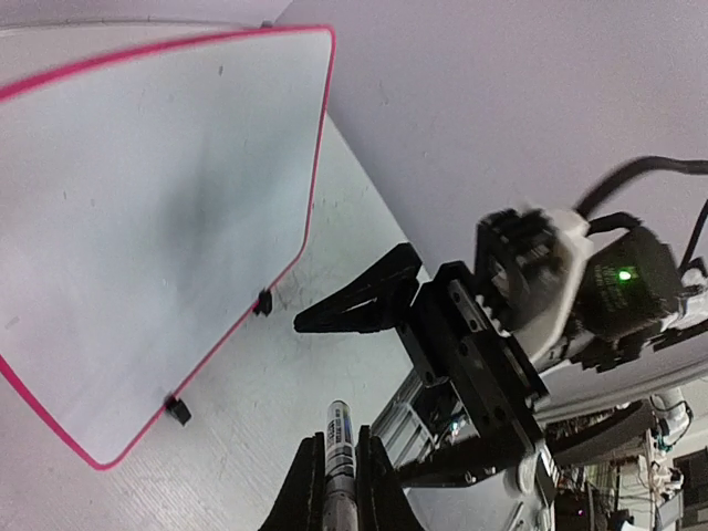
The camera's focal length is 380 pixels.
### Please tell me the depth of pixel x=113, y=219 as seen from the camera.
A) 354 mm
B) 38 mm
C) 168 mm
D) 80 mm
C

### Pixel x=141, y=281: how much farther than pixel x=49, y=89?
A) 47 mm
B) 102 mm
B

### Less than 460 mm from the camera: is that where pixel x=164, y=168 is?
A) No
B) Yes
B

